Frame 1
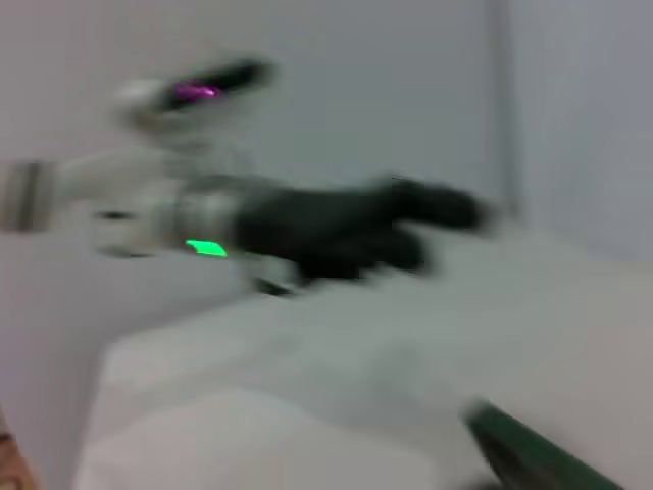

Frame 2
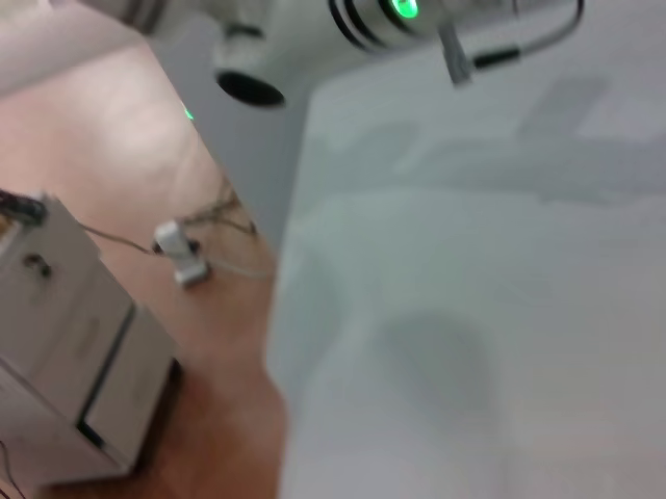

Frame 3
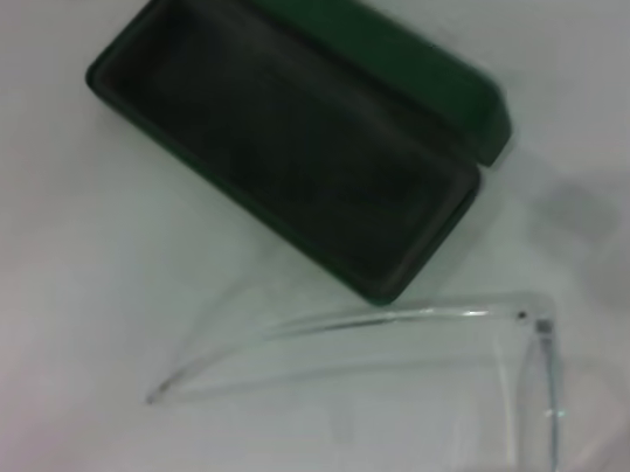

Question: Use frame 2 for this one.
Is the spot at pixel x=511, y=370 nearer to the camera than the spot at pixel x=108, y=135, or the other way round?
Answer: the spot at pixel x=511, y=370

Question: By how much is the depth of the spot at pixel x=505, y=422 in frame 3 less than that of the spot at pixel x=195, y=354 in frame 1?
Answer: 498 millimetres

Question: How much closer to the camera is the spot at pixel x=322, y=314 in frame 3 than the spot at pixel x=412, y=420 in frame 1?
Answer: 265 millimetres

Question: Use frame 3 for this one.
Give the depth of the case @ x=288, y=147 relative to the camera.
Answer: about 284 millimetres

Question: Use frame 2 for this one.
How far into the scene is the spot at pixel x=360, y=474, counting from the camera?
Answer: about 321 millimetres

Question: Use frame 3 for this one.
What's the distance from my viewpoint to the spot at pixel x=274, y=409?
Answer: about 260 millimetres

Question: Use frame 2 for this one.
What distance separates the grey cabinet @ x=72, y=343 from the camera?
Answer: about 1265 millimetres

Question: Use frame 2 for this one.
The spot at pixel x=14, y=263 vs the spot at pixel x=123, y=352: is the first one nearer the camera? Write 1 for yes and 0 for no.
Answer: 1

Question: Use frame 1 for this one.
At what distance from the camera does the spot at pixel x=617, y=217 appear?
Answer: about 725 millimetres

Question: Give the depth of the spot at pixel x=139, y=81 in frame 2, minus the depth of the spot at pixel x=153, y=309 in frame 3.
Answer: 3071 millimetres

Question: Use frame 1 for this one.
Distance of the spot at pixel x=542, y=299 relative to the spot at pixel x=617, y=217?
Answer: about 129 millimetres

